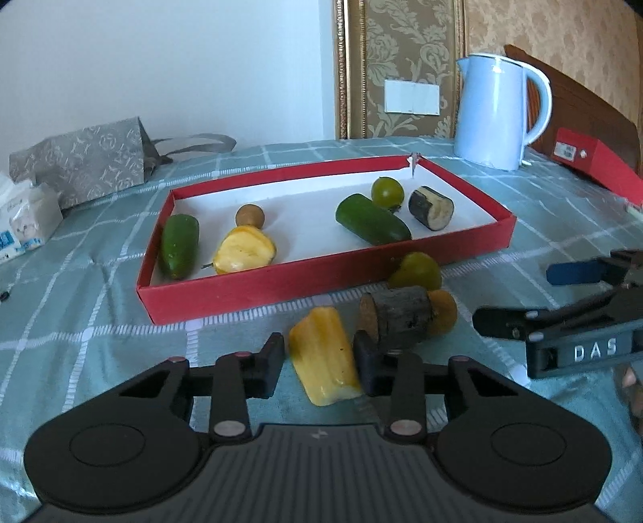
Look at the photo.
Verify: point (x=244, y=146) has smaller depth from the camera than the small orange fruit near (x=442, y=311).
nope
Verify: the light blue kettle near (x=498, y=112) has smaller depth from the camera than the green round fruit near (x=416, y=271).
nope
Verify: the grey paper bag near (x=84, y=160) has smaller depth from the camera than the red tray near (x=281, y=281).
nope
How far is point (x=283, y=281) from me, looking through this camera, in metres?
It's about 0.193 m away.
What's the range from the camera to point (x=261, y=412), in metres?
0.138 m.
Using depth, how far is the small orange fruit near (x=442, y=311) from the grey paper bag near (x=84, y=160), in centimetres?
55.0 cm or so.
